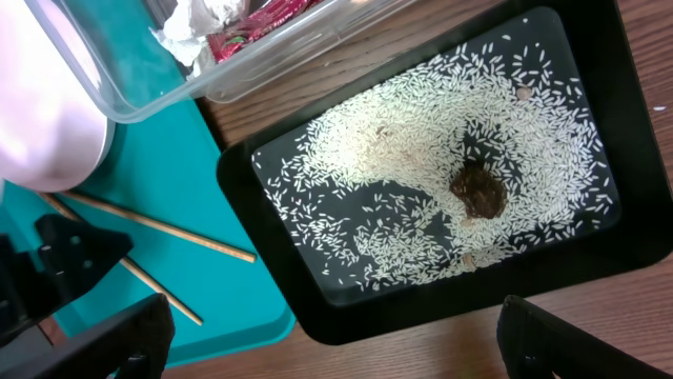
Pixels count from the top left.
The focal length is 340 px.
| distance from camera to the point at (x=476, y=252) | 27.8 centimeters |
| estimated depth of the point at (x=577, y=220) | 25.5 centimeters |
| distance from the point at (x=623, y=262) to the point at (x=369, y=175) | 18.9 centimeters |
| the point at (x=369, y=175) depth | 27.6 centimeters |
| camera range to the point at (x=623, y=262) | 23.7 centimeters |
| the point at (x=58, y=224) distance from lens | 25.7 centimeters |
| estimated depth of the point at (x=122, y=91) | 20.0 centimeters |
